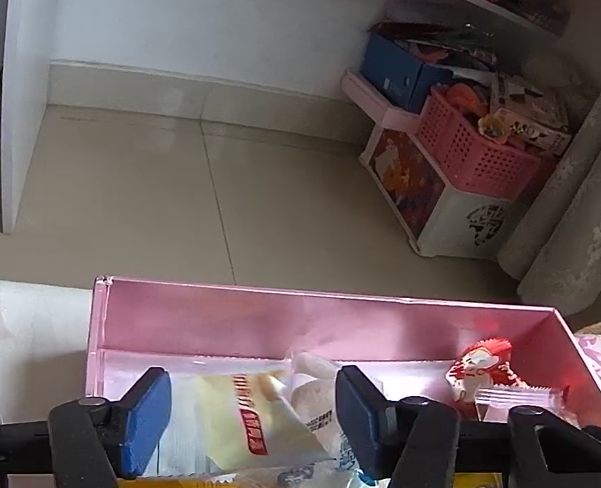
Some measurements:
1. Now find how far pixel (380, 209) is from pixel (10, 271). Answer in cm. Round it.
70
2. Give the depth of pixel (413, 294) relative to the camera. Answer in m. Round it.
0.87
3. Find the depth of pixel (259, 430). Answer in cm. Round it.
14
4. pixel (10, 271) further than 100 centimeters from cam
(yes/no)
no
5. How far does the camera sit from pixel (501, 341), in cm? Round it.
27
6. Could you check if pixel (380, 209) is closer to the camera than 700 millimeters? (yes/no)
no
